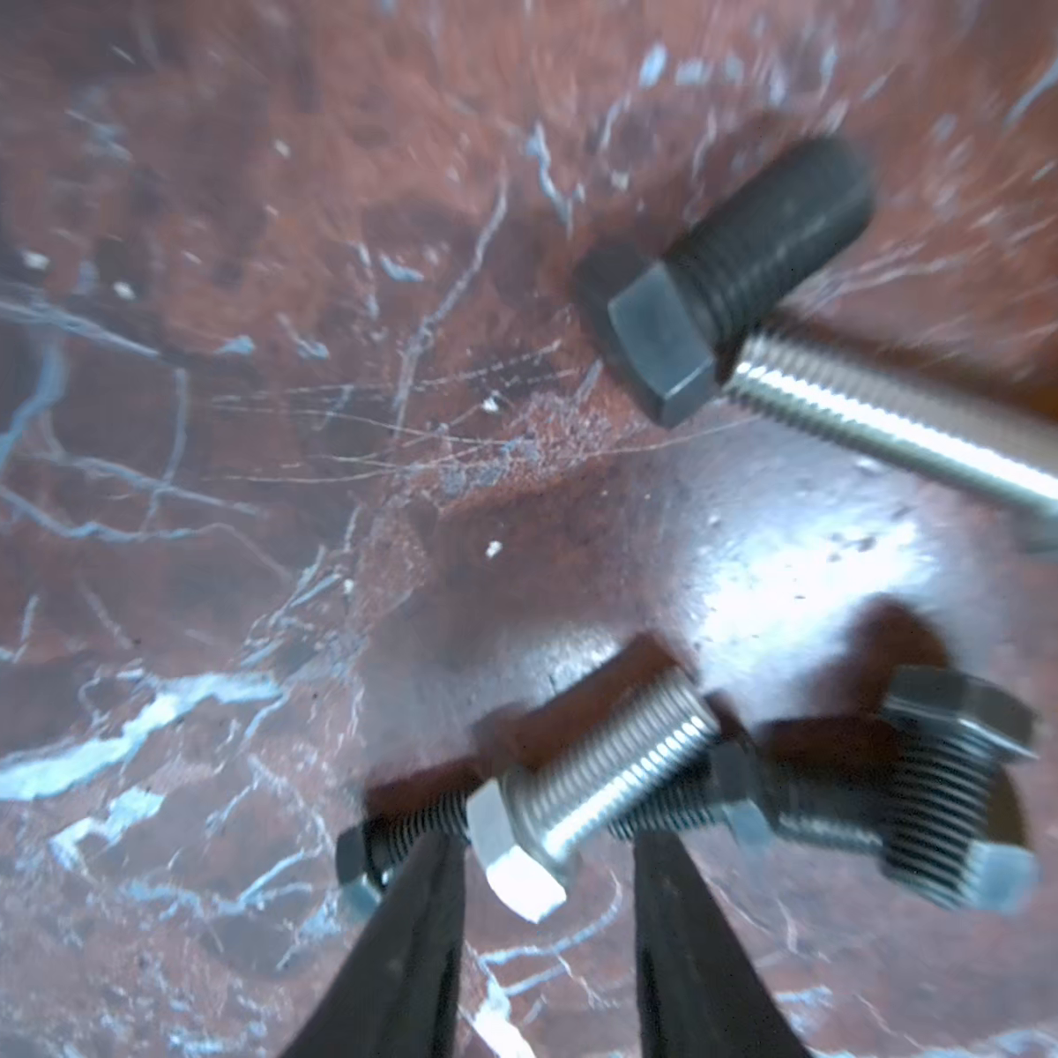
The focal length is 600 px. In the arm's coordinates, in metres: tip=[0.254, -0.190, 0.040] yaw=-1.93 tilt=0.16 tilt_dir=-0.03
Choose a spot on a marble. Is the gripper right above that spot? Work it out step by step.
Marble: at (195, 490)
Going straight down, the gripper lands at: (554, 757)
Error right in the picture ≈ -0.070 m
Error up in the picture ≈ 0.049 m
Picture right, in the arm's axes = (cos(yaw), sin(yaw)) = (cos(-1.93), sin(-1.93)) = (-0.352, -0.936)
Picture up, in the arm's axes = (-sin(yaw), cos(yaw)) = (0.936, -0.352)
Move = error right × picture right + error up × picture up = -0.070 × (-0.352, -0.936) + 0.049 × (0.936, -0.352) = (0.071, 0.048) m
New position = tip + move = (0.254, -0.190) + (0.071, 0.048) = (0.325, -0.142) m
Length of the move = √(0.071² + 0.048²) = 0.086 m
Lined up (within 0.02 m)? 0.086 ≥ 0.02, so no
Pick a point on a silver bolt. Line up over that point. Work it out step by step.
Silver bolt: at (536, 813)
Going straight down, the gripper lands at: (554, 757)
Error right in the picture ≈ -0.003 m
Error up in the picture ≈ -0.009 m
Picture right, in the arm's axes = (cos(yaw), sin(yaw)) = (cos(-1.93), sin(-1.93)) = (-0.352, -0.936)
Picture up, in the arm's axes = (-sin(yaw), cos(yaw)) = (0.936, -0.352)
Move = error right × picture right + error up × picture up = -0.003 × (-0.352, -0.936) + (-0.009) × (0.936, -0.352) = (-0.007, 0.006) m
New position = tip + move = (0.254, -0.190) + (-0.007, 0.006) = (0.247, -0.184) m
Length of the move = √((-0.007)² + 0.006²) = 0.009 m
Already lined up (within 0.02 m)? 0.009 < 0.02, so yes
